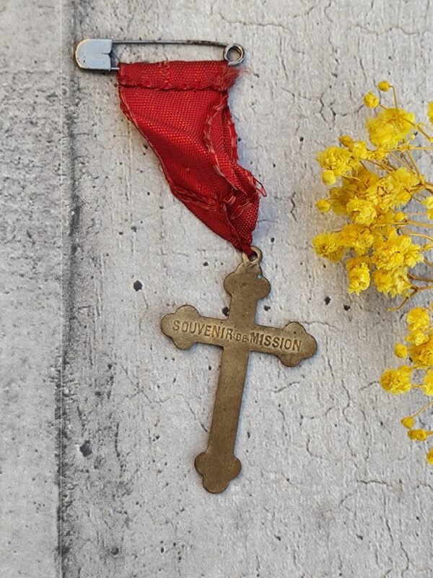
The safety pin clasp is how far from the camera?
Around 16.0 cm
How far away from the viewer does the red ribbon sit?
Around 15.7 cm
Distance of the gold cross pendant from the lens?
Around 16.1 cm
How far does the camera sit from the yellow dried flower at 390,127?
Around 14.7 cm
